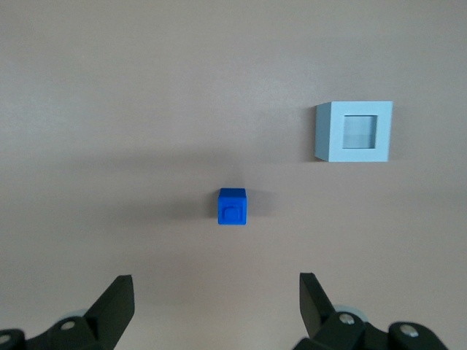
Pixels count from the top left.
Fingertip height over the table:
356 millimeters
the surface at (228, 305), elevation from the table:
0 millimeters
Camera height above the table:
499 millimeters
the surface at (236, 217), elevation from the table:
78 millimeters
